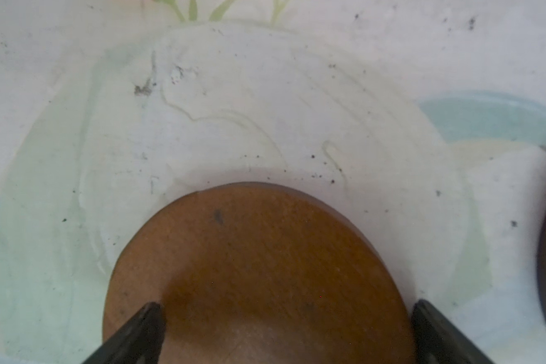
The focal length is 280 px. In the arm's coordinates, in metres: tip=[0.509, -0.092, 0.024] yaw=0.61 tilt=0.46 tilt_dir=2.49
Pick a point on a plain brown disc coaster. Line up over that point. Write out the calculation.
Plain brown disc coaster: at (258, 247)
Going straight down, the gripper lands at: (285, 322)
Offset right in the picture ≈ -0.008 m
Offset up in the picture ≈ 0.025 m
Picture right, in the arm's axes = (cos(yaw), sin(yaw)) = (cos(0.61), sin(0.61)) = (0.820, 0.573)
Picture up, in the arm's axes = (-sin(yaw), cos(yaw)) = (-0.573, 0.820)
Move = offset right * picture right + offset up * picture up = -0.008 * (0.820, 0.573) + 0.025 * (-0.573, 0.820) = (-0.021, 0.016) m
New position = tip + move = (0.509, -0.092) + (-0.021, 0.016) = (0.488, -0.076) m
Length of the move = sqrt((-0.021)^2 + 0.016^2) = 0.026 m
Lined up already (within 0.02 m)? 0.026 >= 0.02, so no
